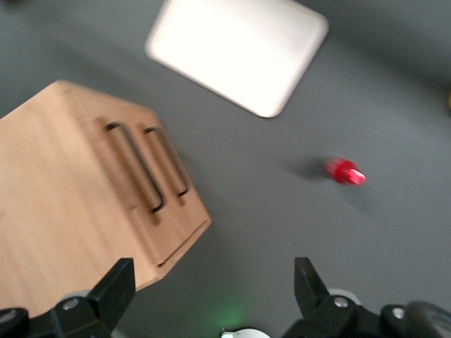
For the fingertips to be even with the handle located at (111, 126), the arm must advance 330mm.
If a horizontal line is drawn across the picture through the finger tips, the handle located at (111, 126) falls above it.
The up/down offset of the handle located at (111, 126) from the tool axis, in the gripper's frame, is 87mm up.
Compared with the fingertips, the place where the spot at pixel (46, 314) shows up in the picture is lower.
